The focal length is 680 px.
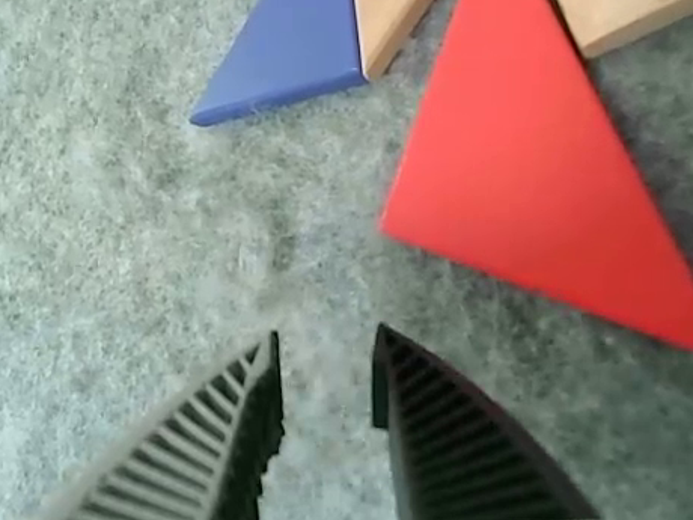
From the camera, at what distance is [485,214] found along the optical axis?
119 millimetres

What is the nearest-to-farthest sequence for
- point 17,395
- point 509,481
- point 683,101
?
point 509,481 → point 683,101 → point 17,395

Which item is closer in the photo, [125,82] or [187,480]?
[187,480]

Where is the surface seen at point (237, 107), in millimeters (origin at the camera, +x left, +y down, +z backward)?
(22, -31, -139)

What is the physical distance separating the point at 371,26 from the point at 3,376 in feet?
0.393

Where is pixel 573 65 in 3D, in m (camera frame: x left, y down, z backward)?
(-0.038, -0.032, -0.115)

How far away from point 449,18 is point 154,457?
9.3 centimetres

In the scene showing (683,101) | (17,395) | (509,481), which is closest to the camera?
(509,481)

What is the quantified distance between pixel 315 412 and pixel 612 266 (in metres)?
0.062

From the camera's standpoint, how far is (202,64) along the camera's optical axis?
149 mm

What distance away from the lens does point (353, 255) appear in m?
0.135

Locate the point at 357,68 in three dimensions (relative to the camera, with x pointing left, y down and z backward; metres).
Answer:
(-0.002, -0.036, -0.129)

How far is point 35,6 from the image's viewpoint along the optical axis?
0.170 metres

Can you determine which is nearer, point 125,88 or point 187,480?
point 187,480

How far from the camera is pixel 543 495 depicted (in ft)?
0.266

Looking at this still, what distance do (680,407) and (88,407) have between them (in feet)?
0.394

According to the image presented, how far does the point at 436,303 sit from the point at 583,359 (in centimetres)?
2.7

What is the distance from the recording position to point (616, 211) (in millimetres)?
112

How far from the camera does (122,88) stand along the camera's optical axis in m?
0.156

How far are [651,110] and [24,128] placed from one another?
142 millimetres

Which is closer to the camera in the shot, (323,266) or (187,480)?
(187,480)

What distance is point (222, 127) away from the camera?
0.146 m

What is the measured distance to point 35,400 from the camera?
16.1cm
